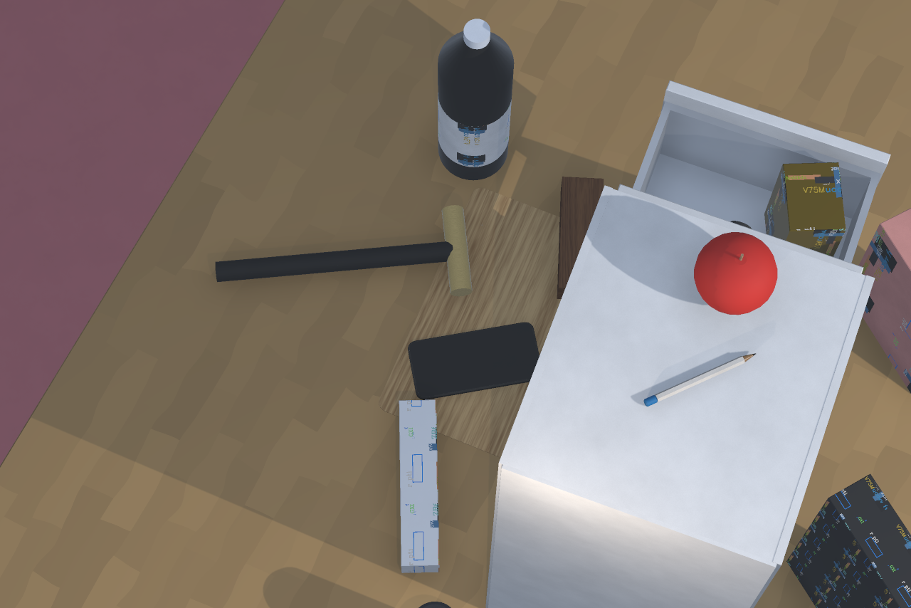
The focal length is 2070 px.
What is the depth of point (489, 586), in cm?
229.7
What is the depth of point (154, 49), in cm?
354.1
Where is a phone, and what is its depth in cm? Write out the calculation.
Location: (473, 360)
Opposite edges: (469, 331), (480, 390)
Size in the image = sqrt((480 - 469)**2 + (390 - 331)**2) = 60 px
True size ~ 7.5 cm
Depth = focal length * true size / size in the image = 2070 * 7.5 / 60 = 258.8 cm
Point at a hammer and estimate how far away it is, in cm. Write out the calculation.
Location: (367, 258)
Opposite edges: (216, 276), (467, 249)
Size in the image = sqrt((467 - 216)**2 + (276 - 249)**2) = 252 px
True size ~ 30.7 cm
Depth = focal length * true size / size in the image = 2070 * 30.7 / 252 = 252.2 cm
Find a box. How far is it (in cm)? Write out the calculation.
Location: (418, 486)
Opposite edges: (418, 400), (420, 572)
Size in the image = sqrt((420 - 418)**2 + (572 - 400)**2) = 172 px
True size ~ 20.4 cm
Depth = focal length * true size / size in the image = 2070 * 20.4 / 172 = 245.5 cm
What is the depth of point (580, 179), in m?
2.551
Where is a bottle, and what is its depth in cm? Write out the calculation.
Location: (474, 102)
Opposite edges: (438, 99), (511, 99)
Size in the image = 511 - 438 = 73 px
True size ~ 8.6 cm
Depth = focal length * true size / size in the image = 2070 * 8.6 / 73 = 243.9 cm
